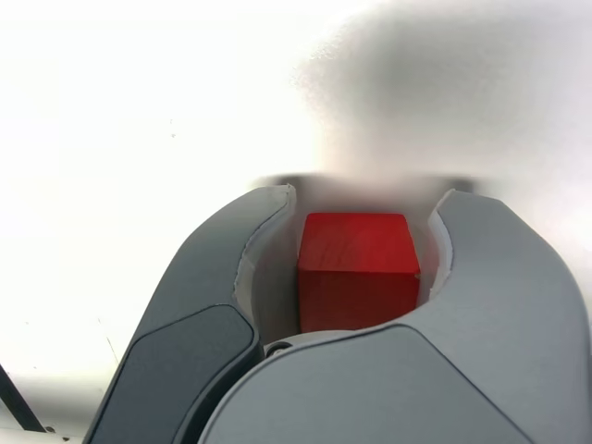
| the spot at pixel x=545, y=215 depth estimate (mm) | 143 |
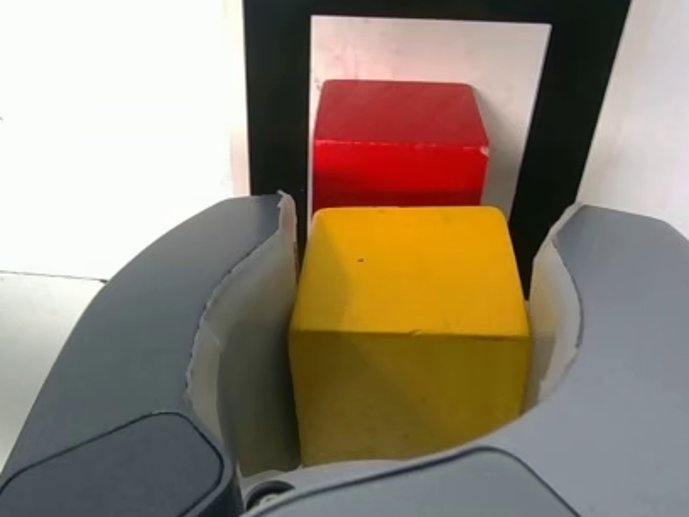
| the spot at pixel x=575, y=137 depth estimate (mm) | 188 |
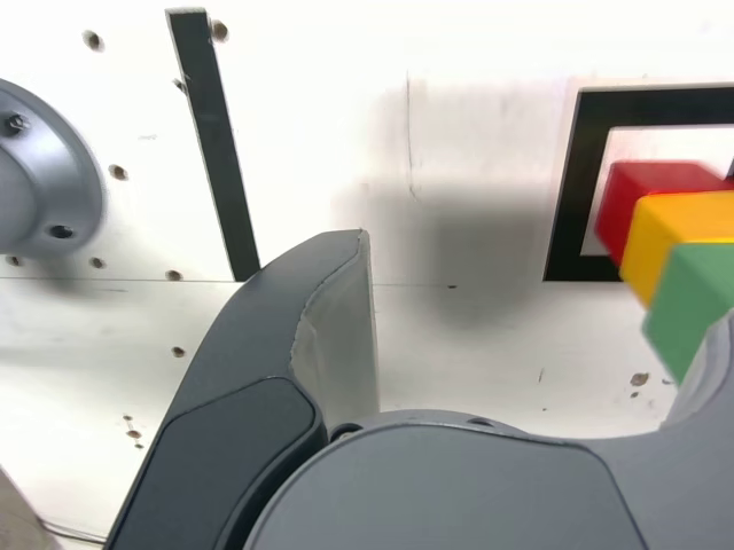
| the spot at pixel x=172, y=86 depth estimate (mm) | 223 |
